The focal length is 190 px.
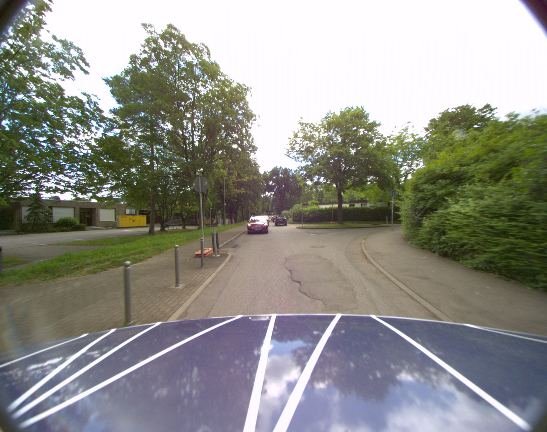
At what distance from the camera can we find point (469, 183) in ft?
18.7

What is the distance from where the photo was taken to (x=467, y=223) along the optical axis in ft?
15.4

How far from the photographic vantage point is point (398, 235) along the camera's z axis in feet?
41.2

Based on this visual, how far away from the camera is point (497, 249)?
3.93 metres

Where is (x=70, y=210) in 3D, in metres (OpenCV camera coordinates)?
(-28.82, -1.02, 27.13)

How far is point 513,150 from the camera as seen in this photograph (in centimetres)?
502

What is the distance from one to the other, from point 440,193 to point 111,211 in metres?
41.5

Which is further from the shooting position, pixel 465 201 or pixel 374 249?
pixel 374 249

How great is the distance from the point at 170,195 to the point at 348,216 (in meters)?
26.1

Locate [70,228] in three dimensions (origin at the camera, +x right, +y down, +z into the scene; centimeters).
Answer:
(-2753, 135, 2594)

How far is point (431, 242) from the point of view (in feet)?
21.1

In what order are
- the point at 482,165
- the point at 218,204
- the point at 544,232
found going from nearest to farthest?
the point at 544,232
the point at 482,165
the point at 218,204

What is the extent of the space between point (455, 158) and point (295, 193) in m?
57.9

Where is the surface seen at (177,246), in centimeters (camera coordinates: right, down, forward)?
(-491, 143, 975)

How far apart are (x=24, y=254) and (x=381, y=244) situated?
2074cm

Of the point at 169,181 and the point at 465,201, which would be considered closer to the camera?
the point at 465,201

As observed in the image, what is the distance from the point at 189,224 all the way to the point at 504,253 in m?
48.6

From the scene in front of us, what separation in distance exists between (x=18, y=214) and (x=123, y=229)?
1008 centimetres

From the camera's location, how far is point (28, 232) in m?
23.0

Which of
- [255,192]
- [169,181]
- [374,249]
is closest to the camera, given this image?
[374,249]

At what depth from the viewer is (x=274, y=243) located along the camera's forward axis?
37.8ft

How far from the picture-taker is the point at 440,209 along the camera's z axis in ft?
20.5

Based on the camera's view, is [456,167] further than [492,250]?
Yes
